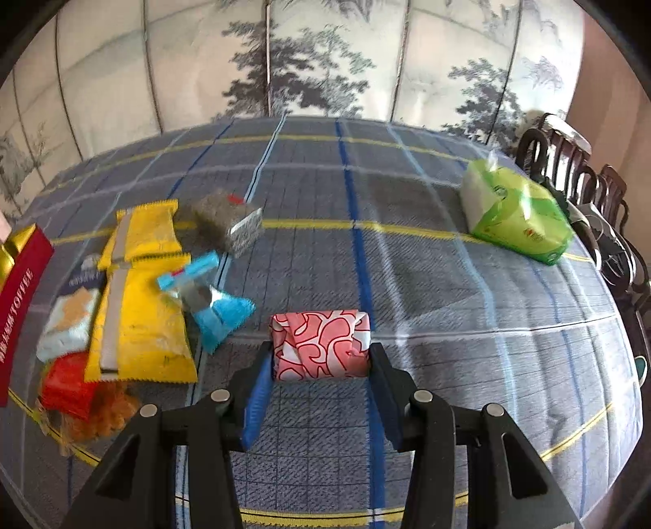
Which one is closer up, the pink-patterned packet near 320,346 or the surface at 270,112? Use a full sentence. Between the pink-patterned packet near 320,346 and the surface at 270,112, the one more in the foreground is the pink-patterned packet near 320,346.
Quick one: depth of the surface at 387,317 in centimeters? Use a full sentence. Seen from the camera, the surface at 387,317 lies at a depth of 16.0 cm.
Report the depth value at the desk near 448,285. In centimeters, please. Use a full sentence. The camera sees the desk near 448,285 at a depth of 17.9 cm.
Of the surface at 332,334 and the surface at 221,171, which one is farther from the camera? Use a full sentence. Of the surface at 221,171 and the surface at 332,334, the one farther from the camera is the surface at 221,171.
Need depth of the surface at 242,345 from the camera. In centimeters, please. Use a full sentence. Along the camera's viewing axis, the surface at 242,345 is 14.5 cm out.
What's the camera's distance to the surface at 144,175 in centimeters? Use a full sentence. The depth of the surface at 144,175 is 28.2 cm.
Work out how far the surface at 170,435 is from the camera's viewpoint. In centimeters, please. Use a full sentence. The range from the camera to the surface at 170,435 is 5.6 cm.
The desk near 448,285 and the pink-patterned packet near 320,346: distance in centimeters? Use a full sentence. The segment joining the desk near 448,285 and the pink-patterned packet near 320,346 has a length of 12.7 cm.
